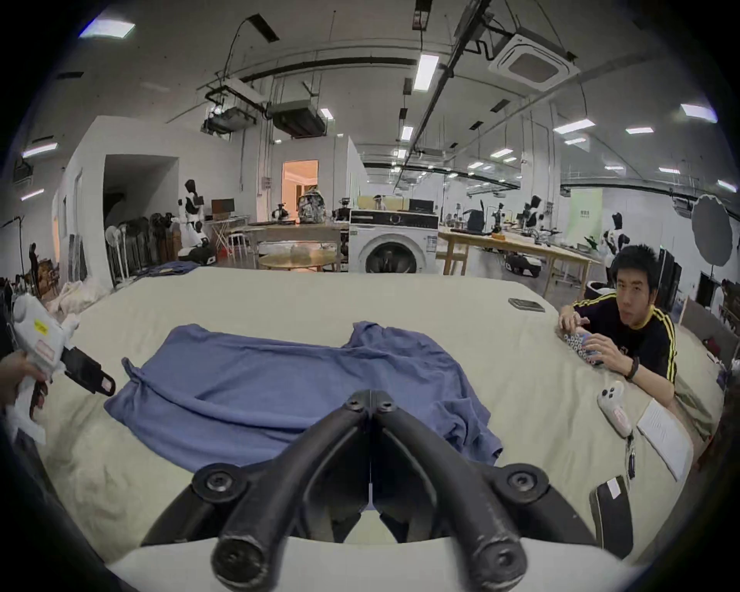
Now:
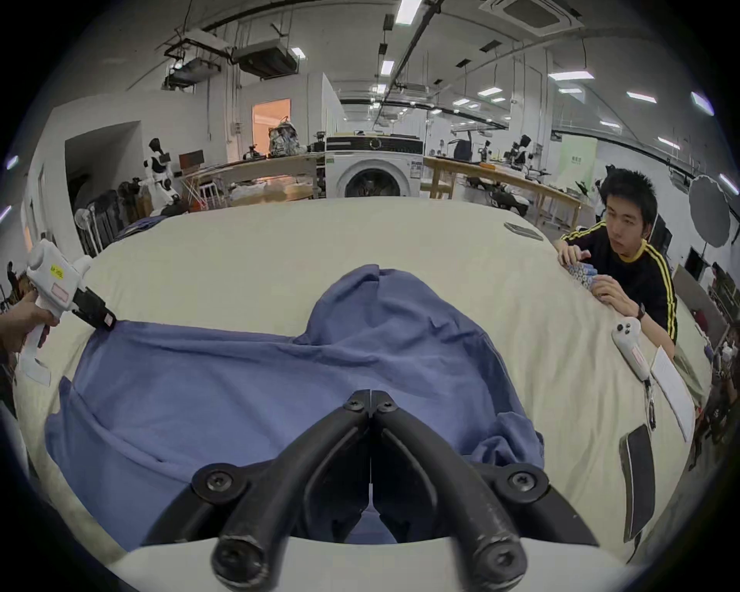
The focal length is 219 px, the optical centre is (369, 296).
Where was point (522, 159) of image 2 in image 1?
[534, 221]
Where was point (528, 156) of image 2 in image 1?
[539, 217]
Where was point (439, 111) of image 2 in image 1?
[456, 175]
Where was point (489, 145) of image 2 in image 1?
[502, 207]
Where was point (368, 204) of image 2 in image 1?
[386, 281]
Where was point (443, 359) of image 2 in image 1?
[435, 426]
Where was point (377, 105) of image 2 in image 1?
[398, 169]
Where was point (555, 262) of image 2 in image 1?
[551, 334]
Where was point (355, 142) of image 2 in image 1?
[377, 216]
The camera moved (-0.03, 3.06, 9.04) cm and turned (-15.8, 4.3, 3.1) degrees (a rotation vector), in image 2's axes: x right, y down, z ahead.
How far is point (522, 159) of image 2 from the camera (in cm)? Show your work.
Same point in image 1: (534, 221)
Lens distortion: too large to triangulate
Depth by eye ≈ 275.0 cm
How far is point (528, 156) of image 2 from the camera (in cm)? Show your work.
Same point in image 1: (539, 217)
Lens distortion: too large to triangulate
Depth by eye ≈ 264.2 cm
